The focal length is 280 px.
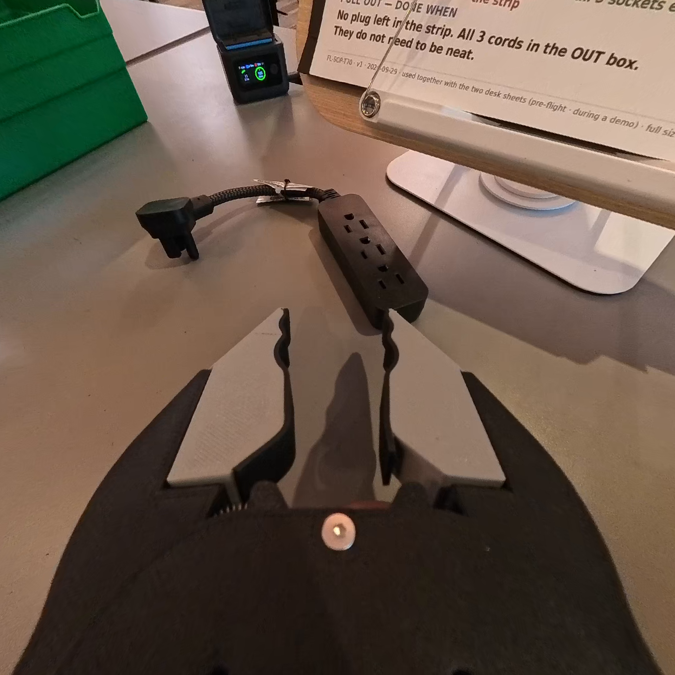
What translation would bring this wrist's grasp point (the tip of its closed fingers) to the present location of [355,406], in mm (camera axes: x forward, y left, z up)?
(17, -11, -55)

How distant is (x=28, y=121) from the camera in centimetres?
27.2

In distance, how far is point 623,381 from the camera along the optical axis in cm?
17.0

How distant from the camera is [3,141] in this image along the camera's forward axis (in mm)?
266

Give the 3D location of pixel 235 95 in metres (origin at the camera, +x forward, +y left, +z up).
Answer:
(0.363, 0.130, 0.310)

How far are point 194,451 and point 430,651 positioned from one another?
5.7 cm

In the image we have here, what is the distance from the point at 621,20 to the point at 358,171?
19.8 cm

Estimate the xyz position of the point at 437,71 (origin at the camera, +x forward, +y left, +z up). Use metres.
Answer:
(0.150, -0.053, 0.141)

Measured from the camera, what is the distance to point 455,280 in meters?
0.214

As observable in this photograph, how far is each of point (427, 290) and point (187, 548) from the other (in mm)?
169

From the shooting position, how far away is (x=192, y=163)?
308 mm

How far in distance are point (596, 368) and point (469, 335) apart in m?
0.076

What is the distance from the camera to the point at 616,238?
0.221 m

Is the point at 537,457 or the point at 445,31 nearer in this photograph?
the point at 537,457

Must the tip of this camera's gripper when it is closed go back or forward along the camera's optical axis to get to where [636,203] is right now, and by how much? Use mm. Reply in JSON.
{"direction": "back", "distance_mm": 25}

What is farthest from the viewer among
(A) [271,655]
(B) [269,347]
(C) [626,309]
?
(C) [626,309]

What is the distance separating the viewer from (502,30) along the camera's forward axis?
13.5cm

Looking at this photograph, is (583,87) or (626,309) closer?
(583,87)

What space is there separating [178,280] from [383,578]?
24.0 centimetres

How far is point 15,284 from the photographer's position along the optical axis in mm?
230

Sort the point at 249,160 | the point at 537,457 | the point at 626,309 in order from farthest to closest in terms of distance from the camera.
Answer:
the point at 249,160
the point at 626,309
the point at 537,457

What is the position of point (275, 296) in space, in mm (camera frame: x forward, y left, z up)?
(213, 47, 31)

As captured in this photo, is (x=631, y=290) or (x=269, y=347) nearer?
(x=269, y=347)

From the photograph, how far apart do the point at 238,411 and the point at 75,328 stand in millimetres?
210

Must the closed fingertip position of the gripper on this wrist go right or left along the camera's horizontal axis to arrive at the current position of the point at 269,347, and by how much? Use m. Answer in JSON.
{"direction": "left", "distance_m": 0.024}

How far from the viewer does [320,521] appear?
0.168ft

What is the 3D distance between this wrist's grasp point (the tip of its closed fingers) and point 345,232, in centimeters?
8.4
